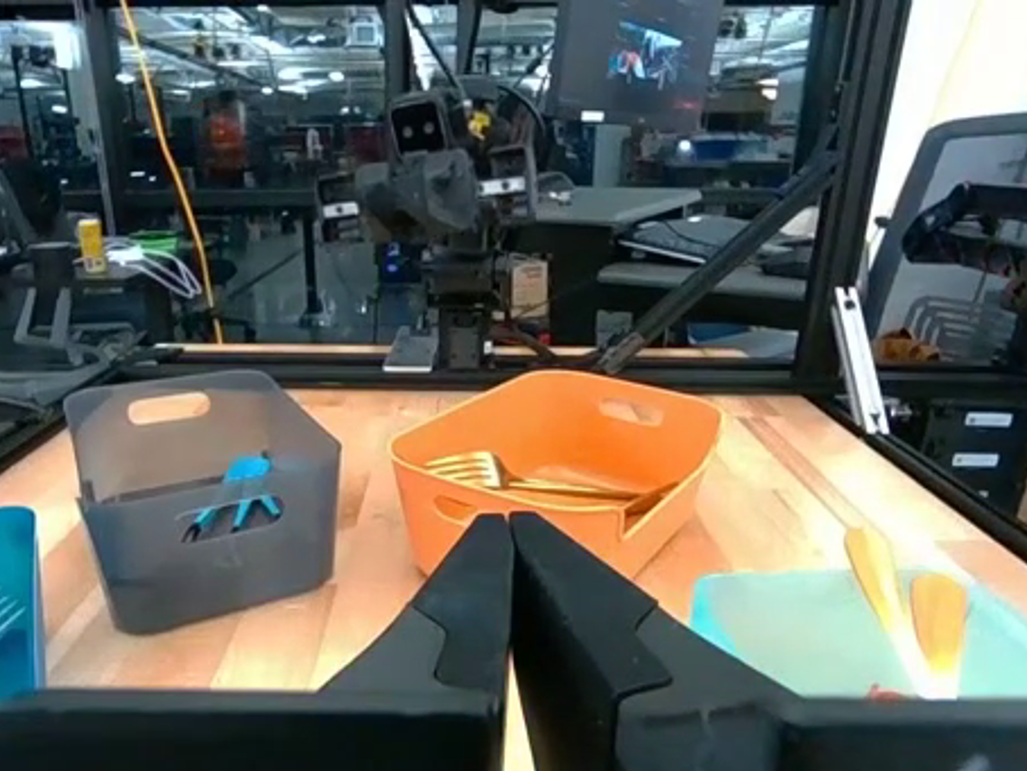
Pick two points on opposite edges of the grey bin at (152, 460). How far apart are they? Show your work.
True size ~ 12.6 cm
Edge pixels: (85, 516), (337, 476)
Size in pixels = sqrt((337 - 85)**2 + (516 - 476)**2) = 255 px
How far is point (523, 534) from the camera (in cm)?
9.6
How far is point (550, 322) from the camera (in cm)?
114.5
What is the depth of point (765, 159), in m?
3.61
